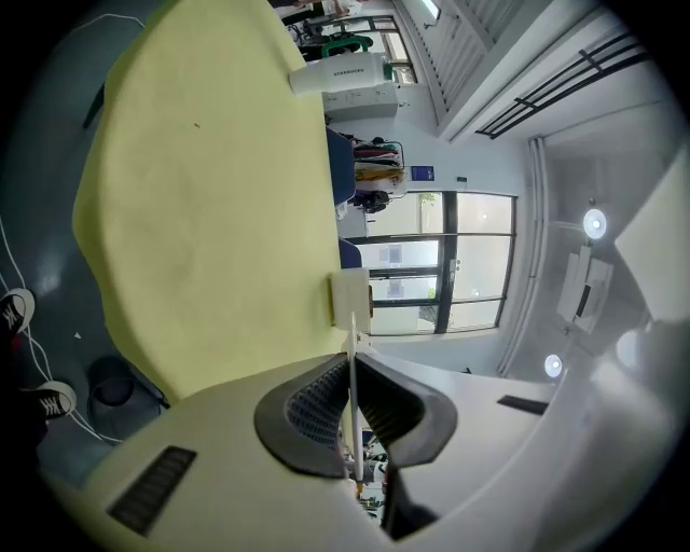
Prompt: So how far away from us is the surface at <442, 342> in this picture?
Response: Looks like 3.64 m.

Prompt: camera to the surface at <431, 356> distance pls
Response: I'd say 3.80 m.

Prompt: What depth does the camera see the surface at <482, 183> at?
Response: The surface at <482, 183> sits about 2.54 m away.

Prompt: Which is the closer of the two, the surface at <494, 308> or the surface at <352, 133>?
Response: The surface at <352, 133>, by the look of it.

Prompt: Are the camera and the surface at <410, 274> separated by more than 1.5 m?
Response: yes

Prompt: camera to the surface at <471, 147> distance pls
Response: Roughly 2.32 m from the viewpoint.

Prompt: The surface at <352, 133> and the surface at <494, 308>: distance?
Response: Somewhere around 5.53 m.

